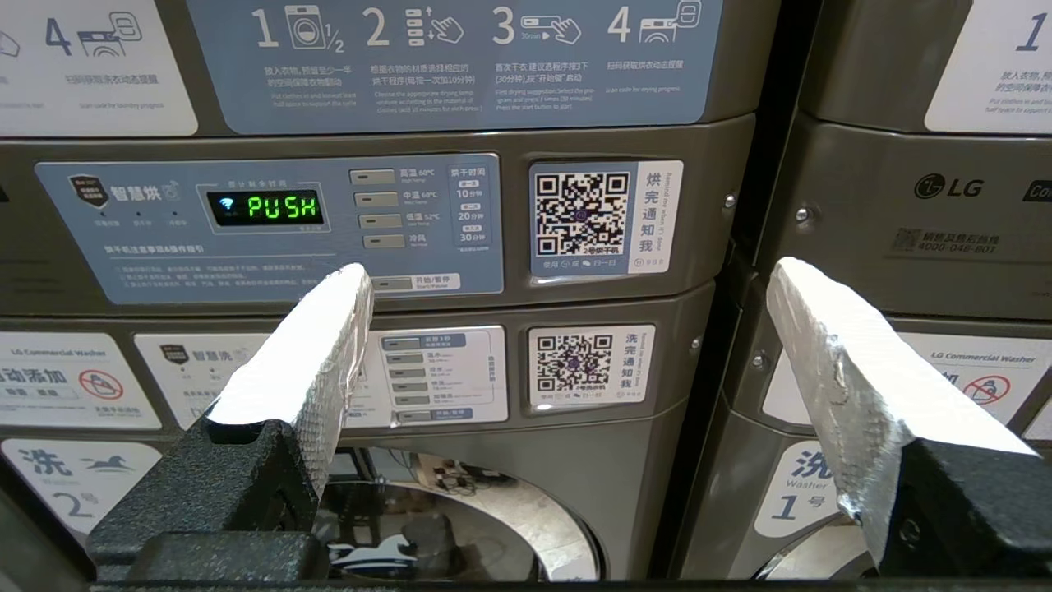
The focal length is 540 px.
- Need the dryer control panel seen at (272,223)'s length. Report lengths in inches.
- 11.0 inches
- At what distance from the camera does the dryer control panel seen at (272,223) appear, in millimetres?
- 349 millimetres
